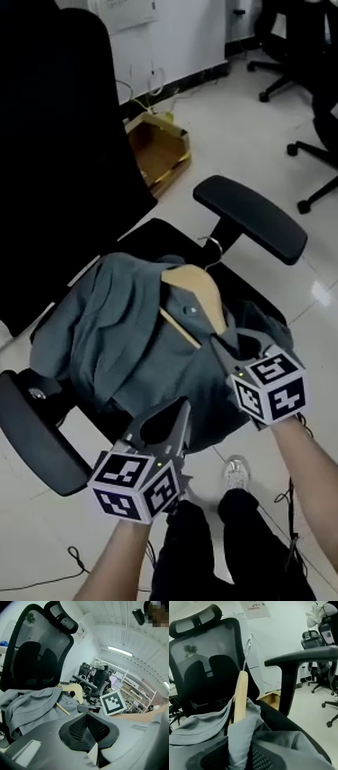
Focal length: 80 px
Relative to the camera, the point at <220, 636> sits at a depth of 16.4 inches.
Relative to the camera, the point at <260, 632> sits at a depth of 52.9 inches.
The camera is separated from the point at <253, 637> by 52.7 inches.
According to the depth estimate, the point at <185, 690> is 12.8 inches from the camera.
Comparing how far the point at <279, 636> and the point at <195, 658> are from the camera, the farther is the point at <279, 636>.
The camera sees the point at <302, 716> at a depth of 36.3 inches.
